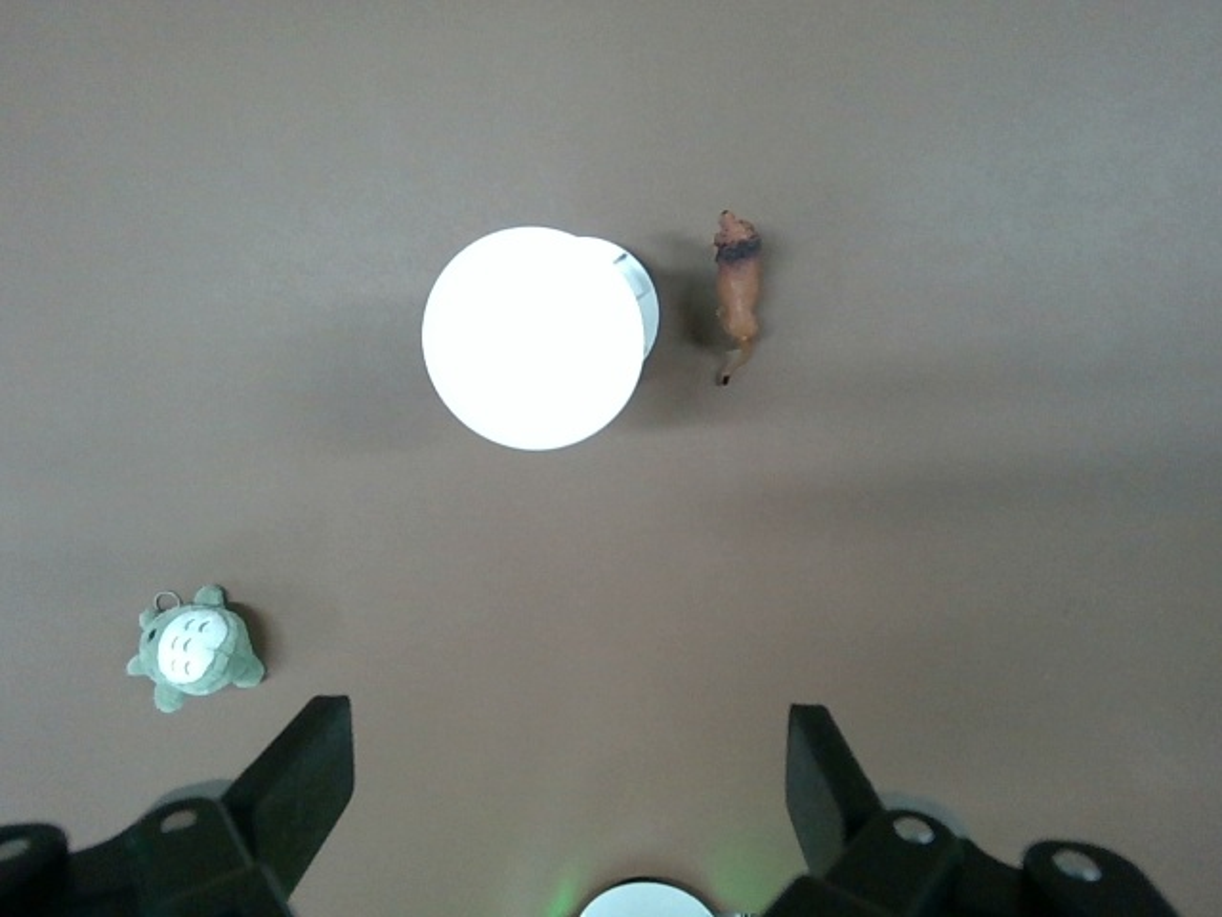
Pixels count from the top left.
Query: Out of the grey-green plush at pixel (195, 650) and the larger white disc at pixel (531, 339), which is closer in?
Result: The larger white disc
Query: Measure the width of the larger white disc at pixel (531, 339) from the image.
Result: 0.116 metres
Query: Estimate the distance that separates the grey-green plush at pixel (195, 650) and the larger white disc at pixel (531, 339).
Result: 0.447 metres
